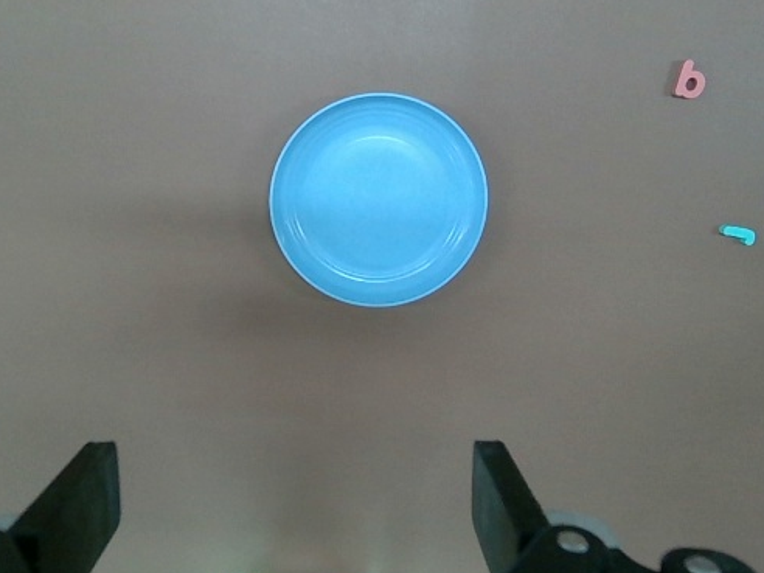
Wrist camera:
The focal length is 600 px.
**State the distance between the gripper fingertips and the blue plate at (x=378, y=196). Give it in centimeters. Return JSON.**
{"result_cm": 41.1}

